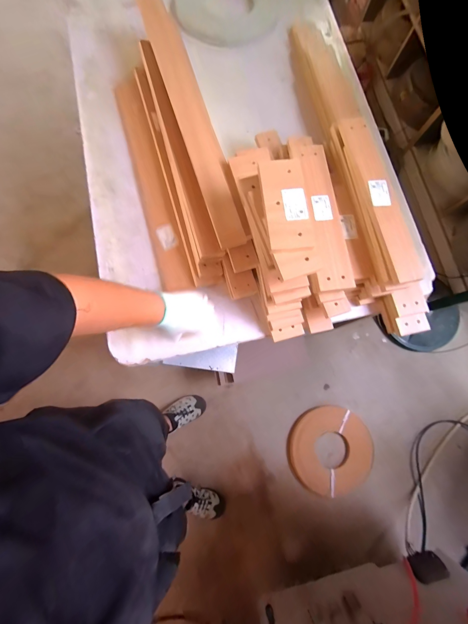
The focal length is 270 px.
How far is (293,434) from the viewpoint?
133.5 centimetres

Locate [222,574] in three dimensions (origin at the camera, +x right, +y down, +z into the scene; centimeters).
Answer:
(-5.3, 118.3, 123.2)

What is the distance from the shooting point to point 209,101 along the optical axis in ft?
2.682

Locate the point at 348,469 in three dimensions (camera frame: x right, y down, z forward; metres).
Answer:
(0.524, 0.724, 1.254)

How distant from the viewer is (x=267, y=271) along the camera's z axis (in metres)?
0.526

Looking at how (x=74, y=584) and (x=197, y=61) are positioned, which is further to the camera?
(x=197, y=61)

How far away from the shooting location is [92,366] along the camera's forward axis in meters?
1.297

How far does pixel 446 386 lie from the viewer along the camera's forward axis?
132.8cm

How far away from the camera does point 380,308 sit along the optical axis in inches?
26.66

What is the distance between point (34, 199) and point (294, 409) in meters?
1.816

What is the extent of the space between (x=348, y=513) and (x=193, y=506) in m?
0.768

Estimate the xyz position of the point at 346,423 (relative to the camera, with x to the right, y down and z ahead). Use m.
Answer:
(0.540, 0.532, 1.307)

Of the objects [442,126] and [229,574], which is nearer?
[229,574]

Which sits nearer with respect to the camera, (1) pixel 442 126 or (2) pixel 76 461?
(2) pixel 76 461

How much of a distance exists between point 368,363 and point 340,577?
2.860 ft

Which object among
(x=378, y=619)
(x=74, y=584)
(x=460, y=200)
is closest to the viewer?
(x=74, y=584)

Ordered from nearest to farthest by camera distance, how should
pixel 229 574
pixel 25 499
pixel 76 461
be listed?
pixel 25 499, pixel 76 461, pixel 229 574

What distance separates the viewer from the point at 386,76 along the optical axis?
1.635 m

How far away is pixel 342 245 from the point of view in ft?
1.996

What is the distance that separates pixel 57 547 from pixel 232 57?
3.949 feet

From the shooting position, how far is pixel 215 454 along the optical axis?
1263mm

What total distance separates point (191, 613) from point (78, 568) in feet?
4.681

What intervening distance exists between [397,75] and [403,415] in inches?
75.51
